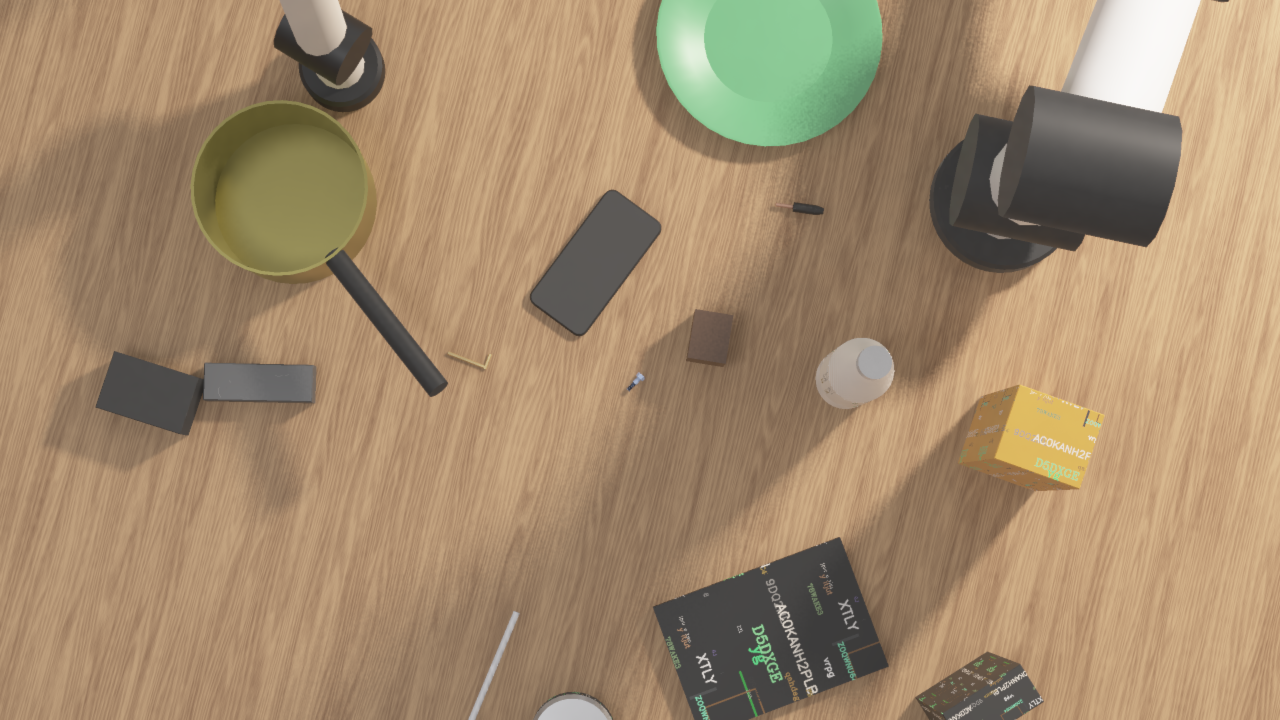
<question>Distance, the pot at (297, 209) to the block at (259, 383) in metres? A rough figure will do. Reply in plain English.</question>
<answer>Close to 0.2 m.</answer>
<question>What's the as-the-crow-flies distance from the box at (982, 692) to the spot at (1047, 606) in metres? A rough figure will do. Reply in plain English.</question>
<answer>I get 0.2 m.</answer>
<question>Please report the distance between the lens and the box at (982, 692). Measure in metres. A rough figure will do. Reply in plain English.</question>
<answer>About 1.8 m from the camera.</answer>
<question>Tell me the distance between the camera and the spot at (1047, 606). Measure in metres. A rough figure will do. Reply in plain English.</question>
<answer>I'd estimate 2.0 m.</answer>
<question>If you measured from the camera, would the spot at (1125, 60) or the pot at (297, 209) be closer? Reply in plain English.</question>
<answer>The spot at (1125, 60) is nearer the lens.</answer>
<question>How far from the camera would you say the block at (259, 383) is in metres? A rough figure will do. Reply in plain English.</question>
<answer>Roughly 2.0 m from the viewpoint.</answer>
